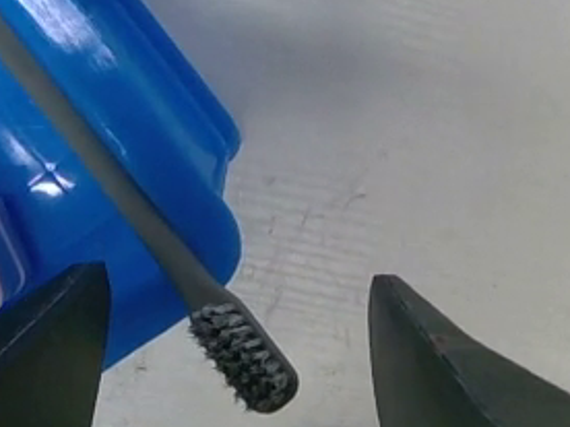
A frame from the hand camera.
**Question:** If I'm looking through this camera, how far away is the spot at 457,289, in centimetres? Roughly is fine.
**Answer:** approximately 25 cm

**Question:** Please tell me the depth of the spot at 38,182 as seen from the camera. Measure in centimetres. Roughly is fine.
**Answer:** approximately 23 cm

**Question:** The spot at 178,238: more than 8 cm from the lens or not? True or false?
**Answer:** true

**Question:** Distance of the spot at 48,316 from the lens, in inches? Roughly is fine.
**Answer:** approximately 4 in

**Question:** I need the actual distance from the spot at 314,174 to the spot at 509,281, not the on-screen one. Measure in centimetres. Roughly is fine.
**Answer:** approximately 7 cm

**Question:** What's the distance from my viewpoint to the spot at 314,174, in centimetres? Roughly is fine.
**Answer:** approximately 23 cm

